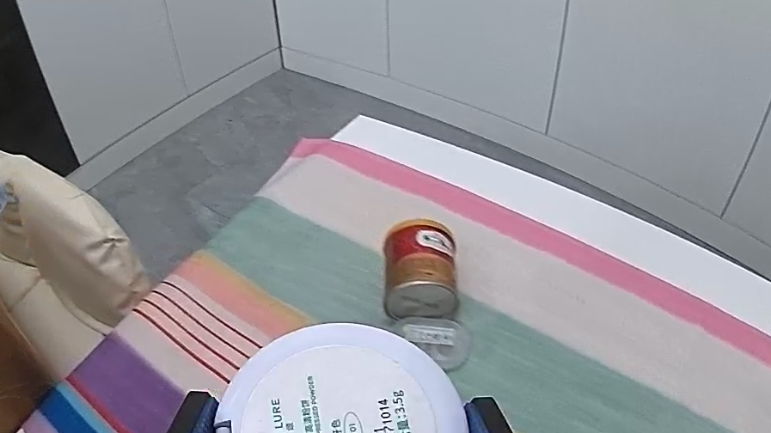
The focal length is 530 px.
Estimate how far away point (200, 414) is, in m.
0.11
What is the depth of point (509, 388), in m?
0.35
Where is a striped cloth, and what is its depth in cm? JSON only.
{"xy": [669, 409], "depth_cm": 32.6}
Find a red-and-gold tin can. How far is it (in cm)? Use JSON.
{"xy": [420, 250], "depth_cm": 37.6}
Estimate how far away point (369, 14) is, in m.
1.30
